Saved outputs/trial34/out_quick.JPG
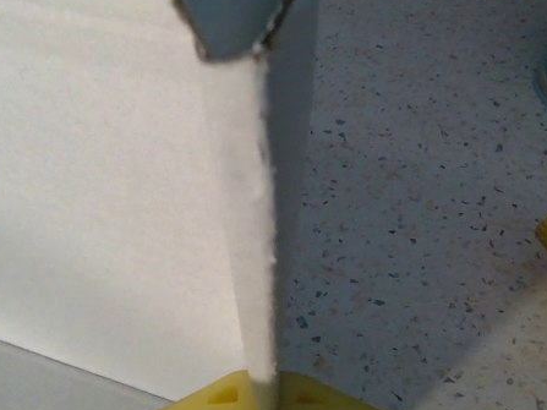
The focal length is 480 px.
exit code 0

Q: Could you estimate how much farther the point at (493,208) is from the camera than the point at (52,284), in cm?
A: ~7.6 centimeters.
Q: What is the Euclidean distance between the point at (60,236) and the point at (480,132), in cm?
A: ~19.1 centimeters.
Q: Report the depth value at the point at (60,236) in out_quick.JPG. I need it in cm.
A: ~10.5 centimeters.
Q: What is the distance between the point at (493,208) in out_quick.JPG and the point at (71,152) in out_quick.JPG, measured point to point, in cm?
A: ~16.6 centimeters.
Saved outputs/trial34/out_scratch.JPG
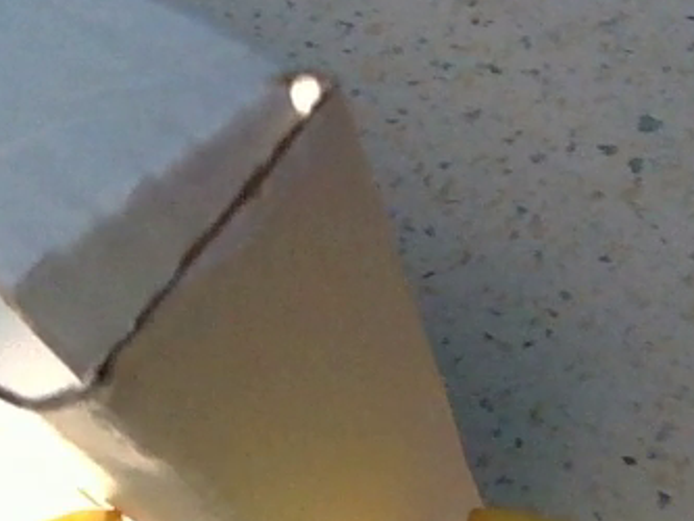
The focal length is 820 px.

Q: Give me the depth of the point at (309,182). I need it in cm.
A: ~6.1 centimeters.
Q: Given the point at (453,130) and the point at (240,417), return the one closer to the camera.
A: The point at (240,417).
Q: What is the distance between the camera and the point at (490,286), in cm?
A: ~17.8 centimeters.
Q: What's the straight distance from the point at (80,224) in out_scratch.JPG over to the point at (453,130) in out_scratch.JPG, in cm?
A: ~14.4 centimeters.
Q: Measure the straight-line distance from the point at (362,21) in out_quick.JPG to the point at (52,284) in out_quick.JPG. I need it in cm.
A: ~24.0 centimeters.
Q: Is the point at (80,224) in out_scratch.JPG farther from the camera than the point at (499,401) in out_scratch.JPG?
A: No.
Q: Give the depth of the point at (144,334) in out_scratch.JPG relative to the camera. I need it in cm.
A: ~5.5 centimeters.
